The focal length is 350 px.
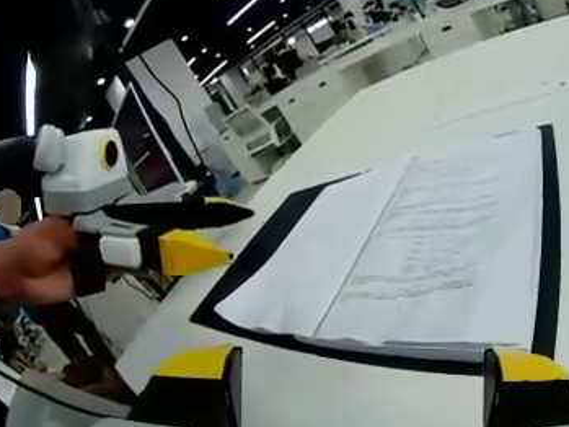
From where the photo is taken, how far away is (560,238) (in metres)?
0.203

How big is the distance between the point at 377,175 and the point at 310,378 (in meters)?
0.324

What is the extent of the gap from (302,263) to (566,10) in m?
5.093

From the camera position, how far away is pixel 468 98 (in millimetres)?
541

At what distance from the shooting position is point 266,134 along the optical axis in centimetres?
342.2

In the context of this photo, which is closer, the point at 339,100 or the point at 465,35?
the point at 465,35

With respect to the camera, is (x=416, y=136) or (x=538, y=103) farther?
(x=416, y=136)

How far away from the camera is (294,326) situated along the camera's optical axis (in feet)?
1.066

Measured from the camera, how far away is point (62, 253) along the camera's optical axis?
25.1cm

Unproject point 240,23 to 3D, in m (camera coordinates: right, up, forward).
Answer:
(-0.878, 3.173, 5.208)

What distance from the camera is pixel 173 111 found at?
172.76 inches

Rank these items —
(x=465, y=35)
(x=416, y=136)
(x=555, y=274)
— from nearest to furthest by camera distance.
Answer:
1. (x=555, y=274)
2. (x=416, y=136)
3. (x=465, y=35)

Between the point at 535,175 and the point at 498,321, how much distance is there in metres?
0.174

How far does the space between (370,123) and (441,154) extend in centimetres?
38.5

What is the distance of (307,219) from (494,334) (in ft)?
1.243

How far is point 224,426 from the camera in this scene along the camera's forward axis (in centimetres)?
7.2

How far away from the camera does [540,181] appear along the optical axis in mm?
255

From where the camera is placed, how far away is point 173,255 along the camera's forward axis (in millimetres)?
227

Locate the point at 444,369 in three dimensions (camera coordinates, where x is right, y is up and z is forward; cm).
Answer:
(10.2, -10.7, 19.7)

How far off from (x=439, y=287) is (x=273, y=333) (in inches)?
7.15

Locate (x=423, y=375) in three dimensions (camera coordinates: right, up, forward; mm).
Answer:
(90, -113, 204)

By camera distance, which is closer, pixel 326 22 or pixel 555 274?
pixel 555 274

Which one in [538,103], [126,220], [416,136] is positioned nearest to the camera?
[126,220]
